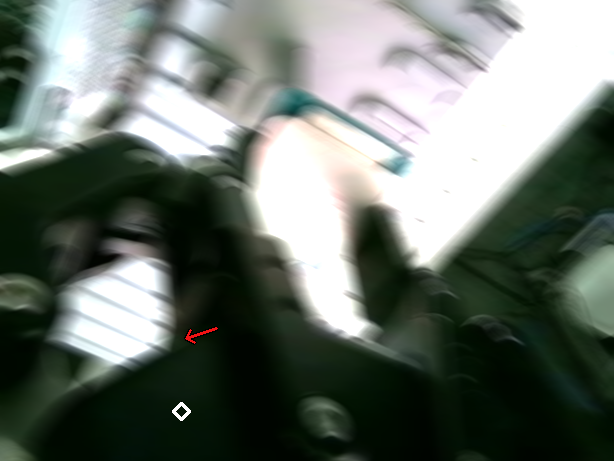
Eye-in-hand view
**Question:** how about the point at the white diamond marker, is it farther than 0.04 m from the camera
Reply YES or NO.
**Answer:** YES.

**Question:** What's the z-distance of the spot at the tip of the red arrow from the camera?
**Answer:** Approximately 0.076 m.

